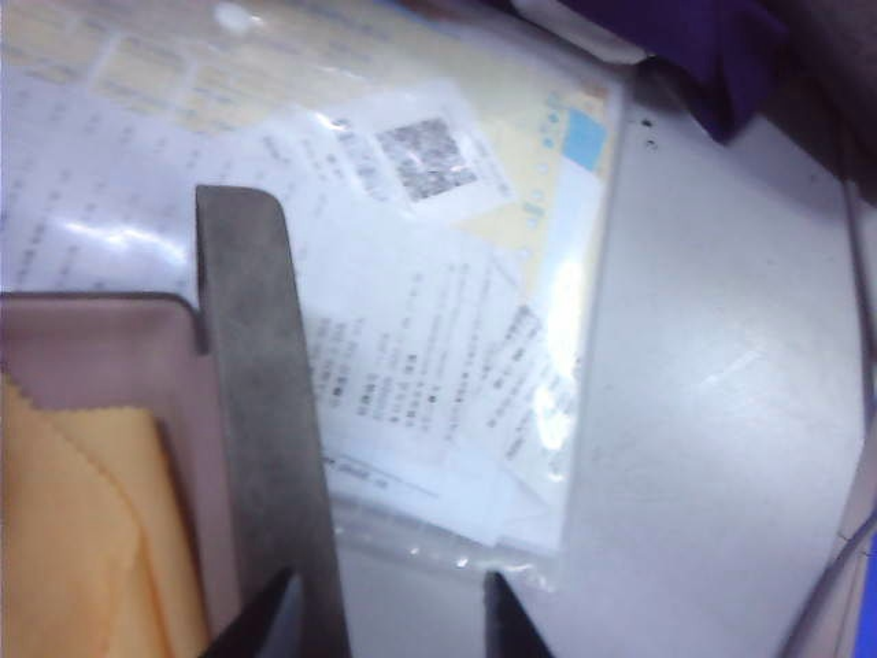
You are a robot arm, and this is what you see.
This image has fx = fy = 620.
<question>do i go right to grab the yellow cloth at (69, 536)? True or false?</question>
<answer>false</answer>
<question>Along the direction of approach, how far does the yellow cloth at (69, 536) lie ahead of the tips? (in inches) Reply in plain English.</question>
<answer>1.6 in along the approach axis.</answer>
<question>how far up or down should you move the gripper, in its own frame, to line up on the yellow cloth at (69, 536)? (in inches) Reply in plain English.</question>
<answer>Go 1.4 in down.</answer>
